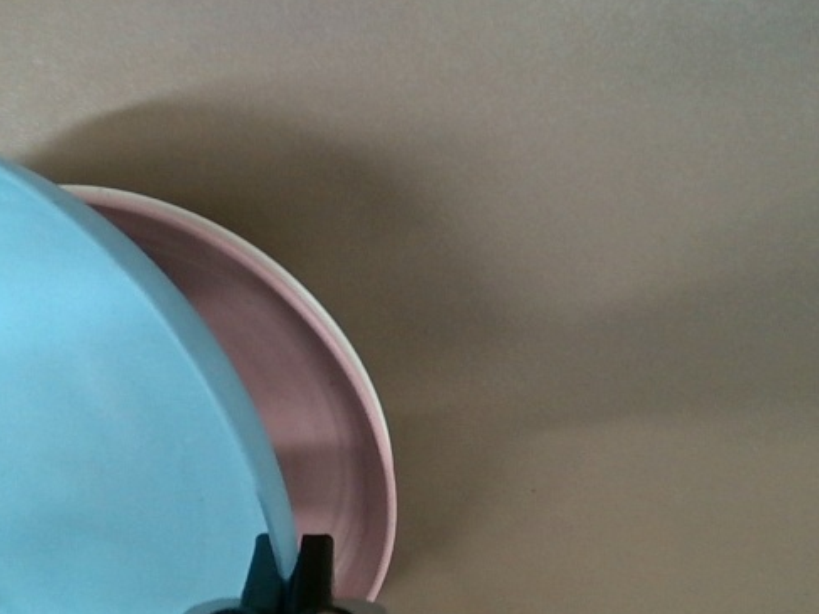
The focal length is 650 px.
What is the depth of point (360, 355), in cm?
22.6
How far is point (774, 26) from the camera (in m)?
0.176
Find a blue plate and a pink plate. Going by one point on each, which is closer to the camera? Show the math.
Blue plate: pixel (17, 429), depth ~ 18.9 cm
Pink plate: pixel (332, 411), depth ~ 22.0 cm
Compare the depths: 18.9 < 22.0
Closer: blue plate
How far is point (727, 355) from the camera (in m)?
0.210
